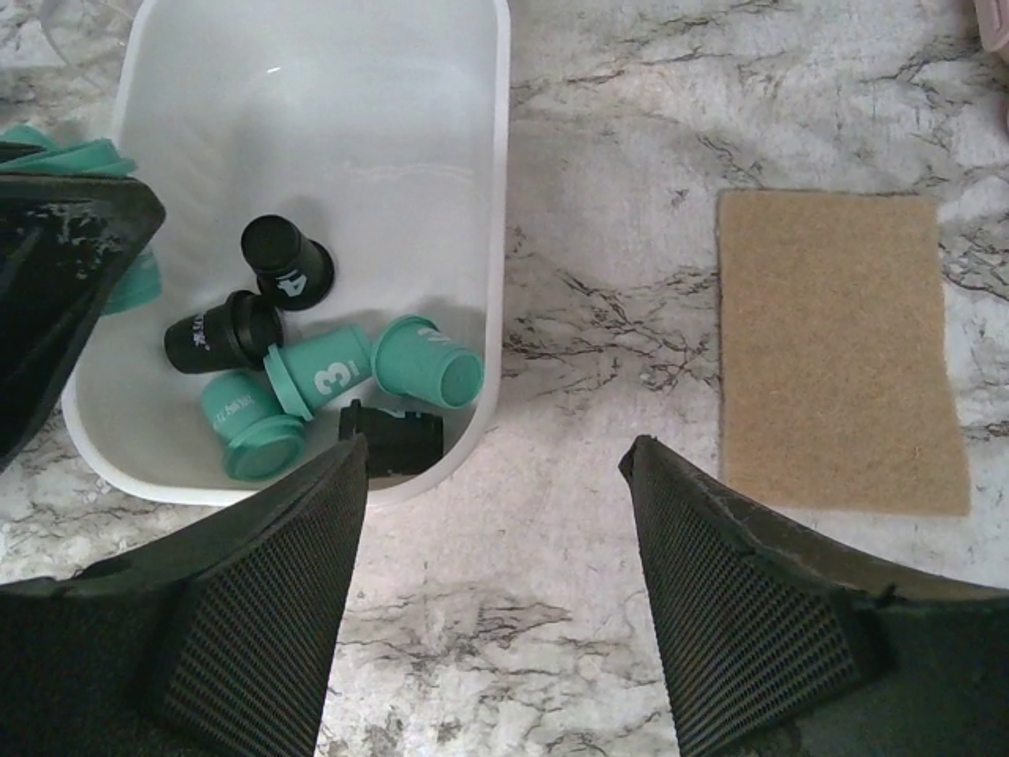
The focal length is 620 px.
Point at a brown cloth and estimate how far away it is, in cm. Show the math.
Position in the image: (839, 421)
Edges: (841, 196), (846, 508)
Size in the image = sqrt((846 - 841)^2 + (508 - 196)^2) = 312 px
True size: about 14.6 cm
Depth = focal length * true size / size in the image = 620 * 14.6 / 312 = 29.0 cm
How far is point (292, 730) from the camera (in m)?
0.097
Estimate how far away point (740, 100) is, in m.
0.316
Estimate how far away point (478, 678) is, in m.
0.257
